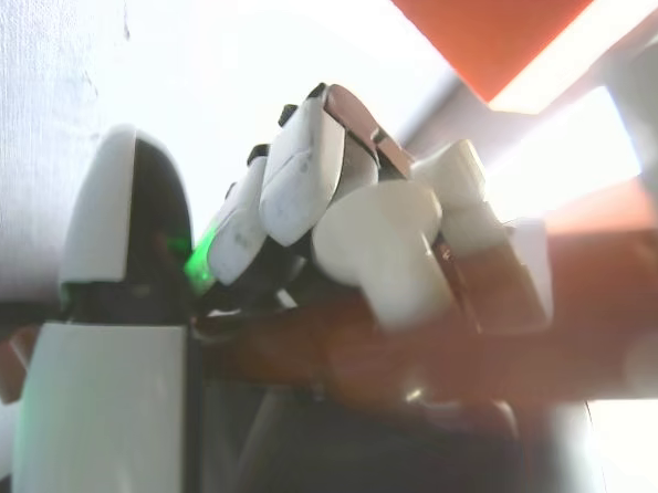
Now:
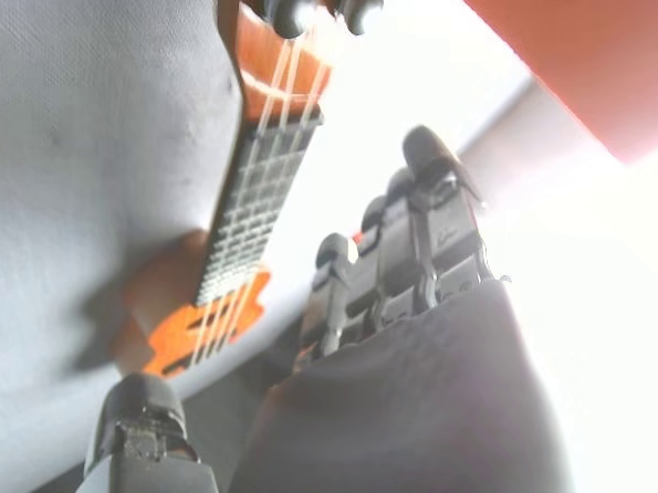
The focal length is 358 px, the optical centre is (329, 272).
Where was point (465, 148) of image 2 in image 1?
[410, 134]
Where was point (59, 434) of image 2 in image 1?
out of view
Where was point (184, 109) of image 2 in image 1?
[82, 56]
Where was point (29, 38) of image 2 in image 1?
out of view
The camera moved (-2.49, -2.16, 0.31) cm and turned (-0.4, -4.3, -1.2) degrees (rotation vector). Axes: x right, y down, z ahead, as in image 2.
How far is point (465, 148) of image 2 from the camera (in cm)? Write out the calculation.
Same point in image 1: (410, 134)
Lens distortion: small
Corrected for the turn = (410, 134) rotated by (0.4, 4.3, 1.2) degrees = (442, 130)
Shift in x = 442 − 465 = -23 px
Pixels from centre = 442 − 329 = 113 px
Depth = (focal length × move right − pixels from centre × move ahead) / shift = (358 × (-2.49) − 113 × 0.31) / (-23) = (-891.42 − 35.03) / (-23) = -926.45 / (-23) = 40.3 cm
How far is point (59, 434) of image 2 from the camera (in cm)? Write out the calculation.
Same point in image 1: out of view, so can't triangulate
Estimated depth ≈ 34.3 cm
